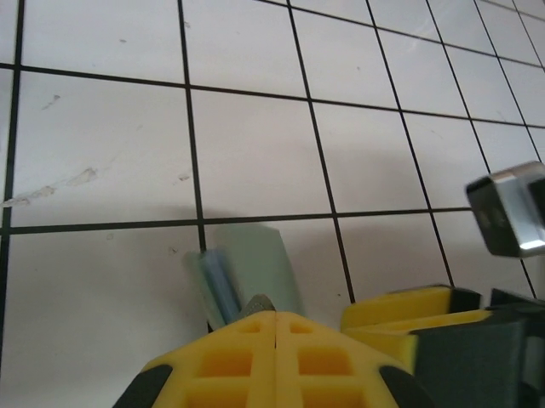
Compared with pixel <111, 286>, is pixel <481, 124> farther from the camera?
(A) No
(B) Yes
-> B
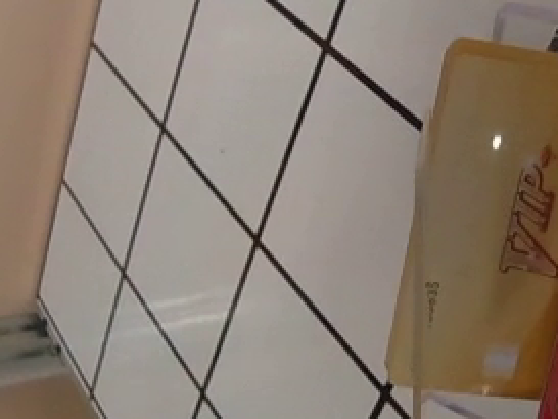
Compared with pixel <266, 225>, is pixel <440, 45> farther from the camera?
(A) Yes
(B) No
-> B
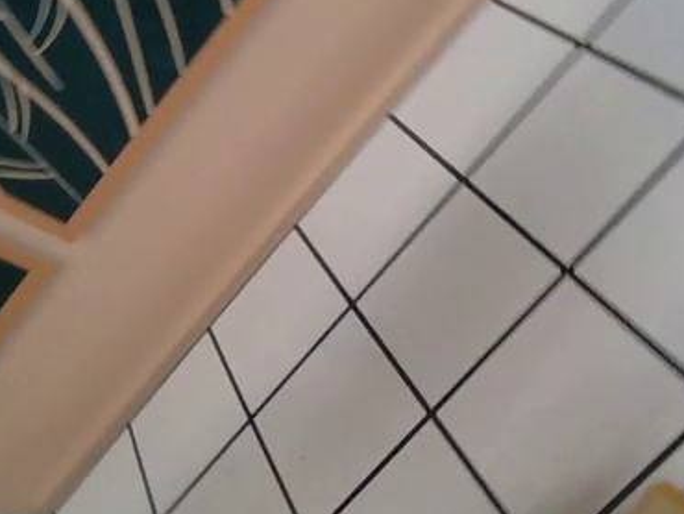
Compared with pixel <588, 357>, is pixel <605, 73> farther from the camera?
(A) Yes
(B) No
-> A
